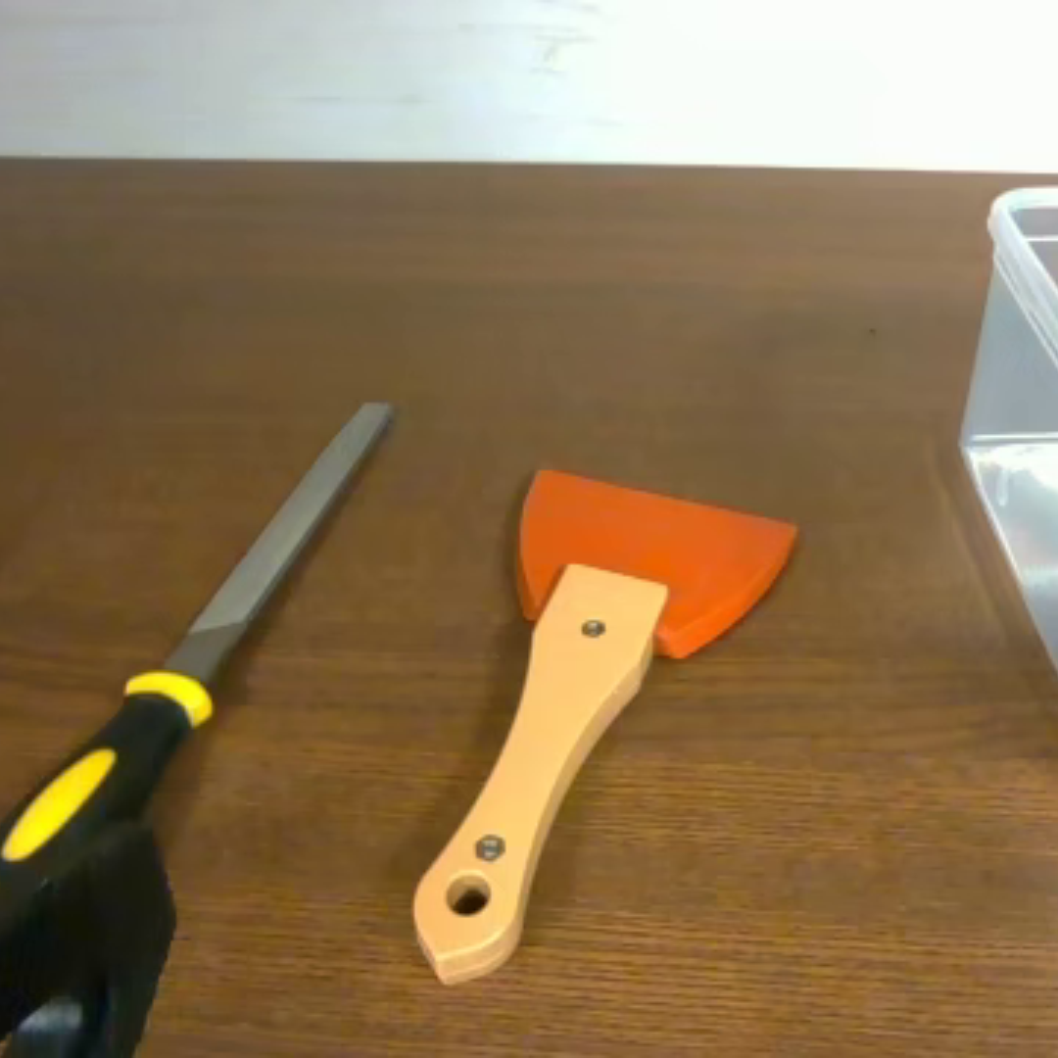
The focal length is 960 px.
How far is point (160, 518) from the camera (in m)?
0.349
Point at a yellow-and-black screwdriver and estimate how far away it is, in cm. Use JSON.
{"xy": [89, 794], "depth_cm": 24.2}
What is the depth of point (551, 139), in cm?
59.2
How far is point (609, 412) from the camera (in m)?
0.396
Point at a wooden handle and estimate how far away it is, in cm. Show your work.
Location: (595, 636)
Edge pixels: (441, 981), (623, 576)
Size in pixels = sqrt((623 - 441)**2 + (981 - 576)**2) = 444 px
True size ~ 12.7 cm
Distance = focal length * true size / size in pixels = 960 * 12.7 / 444 = 27.5 cm
